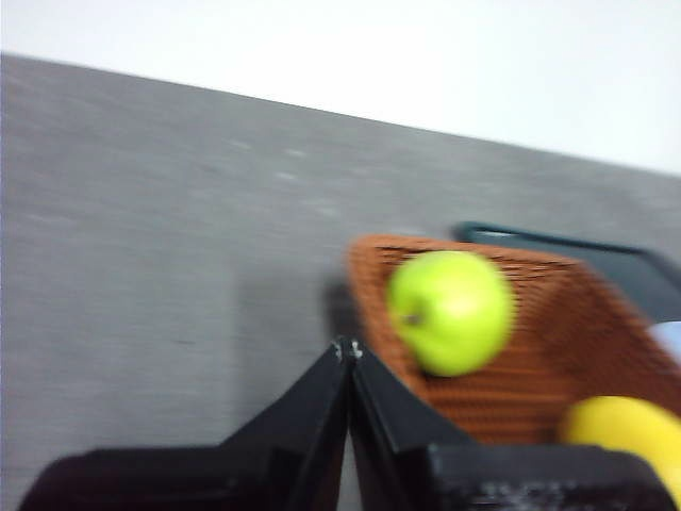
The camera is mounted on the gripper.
Is the green apple at column 450, row 298 positioned on the right or on the left of the basket at column 580, row 345, as seen in the image?
a) left
b) right

a

Is 30 cm forward too far, in the sense that the gripper's fingertips would go past the green apple at column 450, row 298?
a) No
b) Yes

b

Determine whether a 14 cm forward translation of the gripper moves the fingertips beyond the point level with the basket at column 580, row 345.
a) No
b) Yes

a

